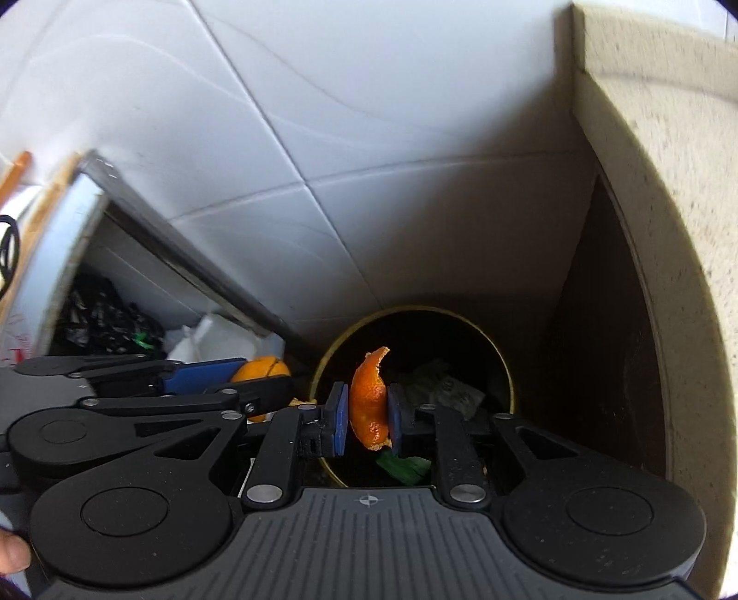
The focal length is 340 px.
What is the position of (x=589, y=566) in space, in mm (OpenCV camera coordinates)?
(33, 38, 33)

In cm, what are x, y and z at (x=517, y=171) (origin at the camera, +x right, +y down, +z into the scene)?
(10.8, -10.4, 22.3)

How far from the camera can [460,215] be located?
0.907ft

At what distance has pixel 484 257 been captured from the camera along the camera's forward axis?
325 mm

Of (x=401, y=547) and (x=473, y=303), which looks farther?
(x=473, y=303)

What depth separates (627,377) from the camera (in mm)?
171

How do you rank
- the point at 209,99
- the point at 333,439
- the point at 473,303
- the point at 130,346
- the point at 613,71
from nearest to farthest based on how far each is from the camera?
the point at 333,439 < the point at 613,71 < the point at 209,99 < the point at 473,303 < the point at 130,346

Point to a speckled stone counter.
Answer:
(669, 185)

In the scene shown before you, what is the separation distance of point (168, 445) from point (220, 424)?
16mm

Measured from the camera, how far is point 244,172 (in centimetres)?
24.7

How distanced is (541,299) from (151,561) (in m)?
0.42

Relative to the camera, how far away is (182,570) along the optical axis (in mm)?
34

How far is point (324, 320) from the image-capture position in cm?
49.5

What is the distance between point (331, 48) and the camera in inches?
6.05

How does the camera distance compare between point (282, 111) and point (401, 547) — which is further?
point (282, 111)

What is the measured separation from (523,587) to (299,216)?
0.30 m

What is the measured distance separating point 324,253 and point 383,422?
24.6cm

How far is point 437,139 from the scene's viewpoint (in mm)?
210
